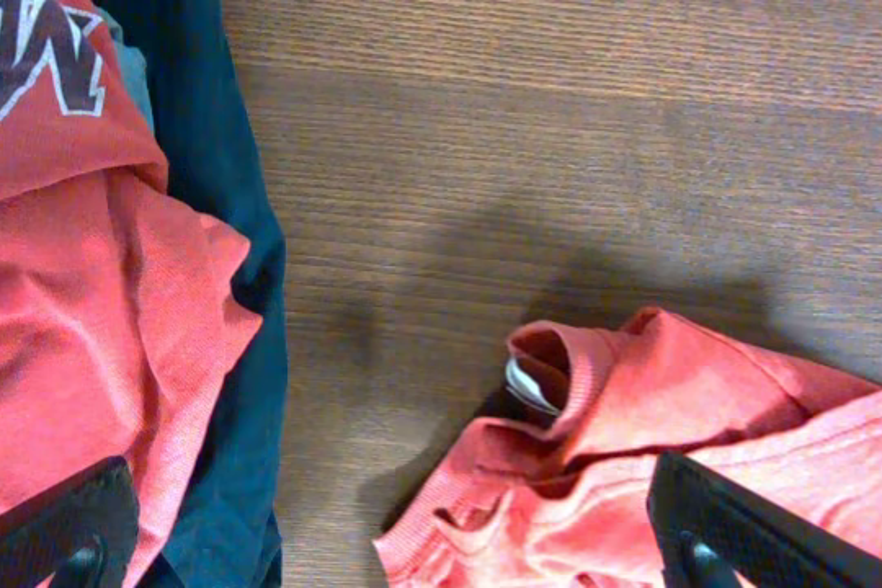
Looking at the black garment at 222,546 and the cloth at 727,418, the one closer to the robot's fingers is the black garment.
